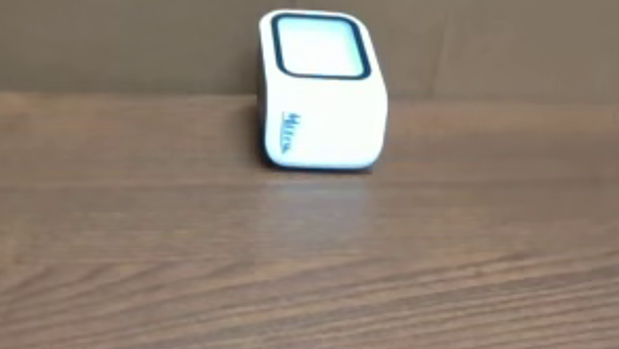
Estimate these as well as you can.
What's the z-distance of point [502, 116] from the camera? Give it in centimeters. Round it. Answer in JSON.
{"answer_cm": 66}
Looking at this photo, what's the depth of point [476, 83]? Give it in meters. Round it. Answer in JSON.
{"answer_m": 0.69}
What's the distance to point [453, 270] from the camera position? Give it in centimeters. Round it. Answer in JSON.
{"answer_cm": 43}
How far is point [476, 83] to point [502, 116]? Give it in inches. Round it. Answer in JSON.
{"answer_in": 2}
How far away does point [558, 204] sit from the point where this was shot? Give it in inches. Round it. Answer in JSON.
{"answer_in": 20}
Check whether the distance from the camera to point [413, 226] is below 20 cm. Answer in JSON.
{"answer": false}
